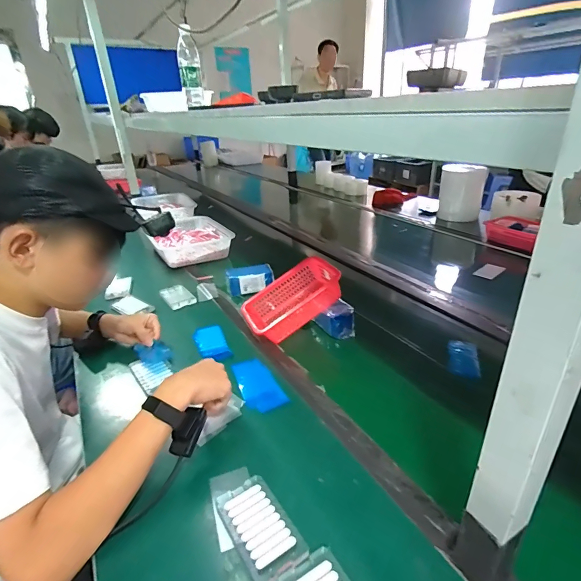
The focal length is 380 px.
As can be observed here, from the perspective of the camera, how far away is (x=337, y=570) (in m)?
0.41

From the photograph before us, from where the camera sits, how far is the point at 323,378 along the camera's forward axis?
857 mm

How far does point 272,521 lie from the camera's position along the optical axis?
46.7 cm

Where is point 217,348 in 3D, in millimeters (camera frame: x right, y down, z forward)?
(-156, 125, 813)

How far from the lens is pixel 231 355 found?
0.79 metres

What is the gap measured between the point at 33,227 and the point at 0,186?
89mm

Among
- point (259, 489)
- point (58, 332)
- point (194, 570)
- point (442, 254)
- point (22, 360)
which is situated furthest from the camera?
point (442, 254)

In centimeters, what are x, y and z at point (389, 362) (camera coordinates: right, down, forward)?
(20.5, 15.0, 78.7)

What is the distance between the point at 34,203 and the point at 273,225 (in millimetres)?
1234

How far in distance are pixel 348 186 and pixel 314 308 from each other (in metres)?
1.50

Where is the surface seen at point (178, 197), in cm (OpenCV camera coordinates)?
(-55.4, -46.0, 186.9)

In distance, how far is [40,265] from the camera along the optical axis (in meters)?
0.55

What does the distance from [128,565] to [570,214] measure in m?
0.55

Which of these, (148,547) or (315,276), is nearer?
(148,547)

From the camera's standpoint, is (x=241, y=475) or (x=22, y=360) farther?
(x=22, y=360)

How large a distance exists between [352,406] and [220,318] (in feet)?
1.25

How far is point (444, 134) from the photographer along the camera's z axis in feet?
7.78

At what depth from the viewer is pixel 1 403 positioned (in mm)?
456

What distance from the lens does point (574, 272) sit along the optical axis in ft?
0.79

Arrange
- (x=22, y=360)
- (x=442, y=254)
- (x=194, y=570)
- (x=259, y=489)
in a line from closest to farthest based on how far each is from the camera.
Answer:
(x=194, y=570)
(x=259, y=489)
(x=22, y=360)
(x=442, y=254)

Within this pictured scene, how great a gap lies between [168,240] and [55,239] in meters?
0.88

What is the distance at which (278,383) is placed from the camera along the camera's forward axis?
70.8cm

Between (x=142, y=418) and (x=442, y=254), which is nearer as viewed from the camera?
(x=142, y=418)
